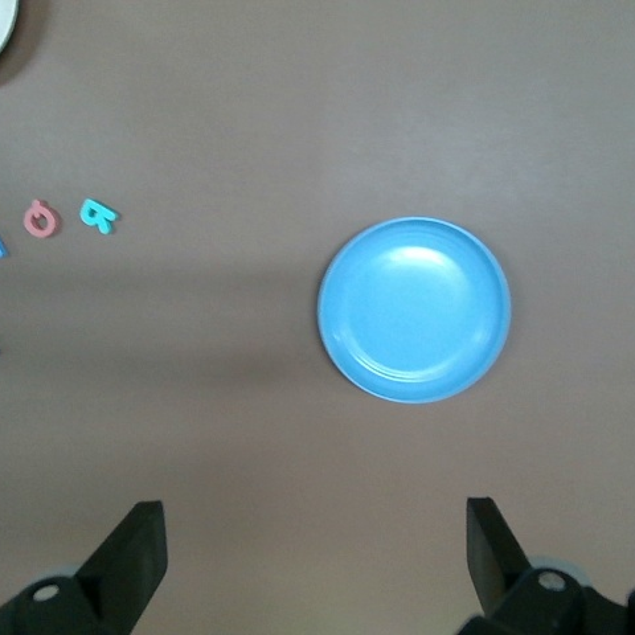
Viewed through the wrist-mounted camera, the blue plate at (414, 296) is displaced vertically from the gripper's boresight by 39 mm up.
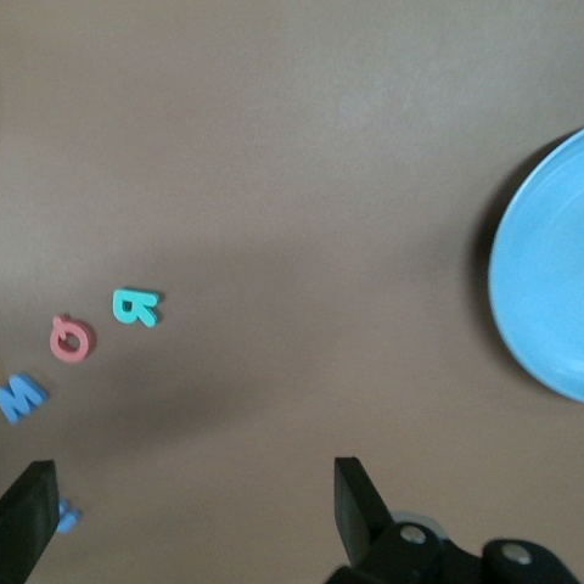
Viewed through the wrist-mounted camera, the blue plate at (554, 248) is displaced vertically from the gripper's boresight by 72 mm up.
